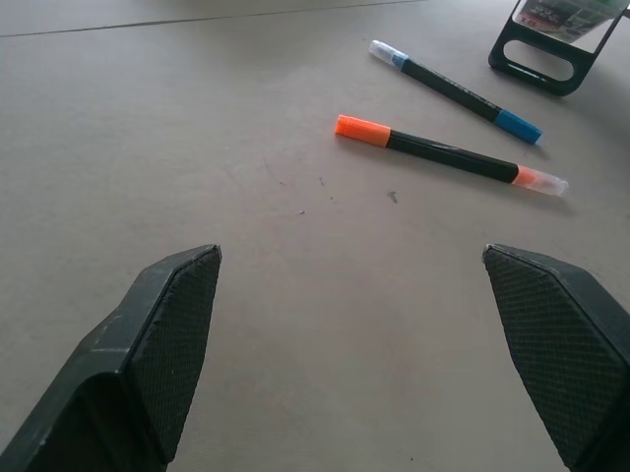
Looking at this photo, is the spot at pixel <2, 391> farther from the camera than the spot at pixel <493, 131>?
no

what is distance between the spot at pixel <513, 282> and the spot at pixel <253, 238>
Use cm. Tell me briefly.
10.4 cm

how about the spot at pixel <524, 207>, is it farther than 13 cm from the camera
yes

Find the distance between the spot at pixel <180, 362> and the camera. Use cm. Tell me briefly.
Approximately 7.3 cm.

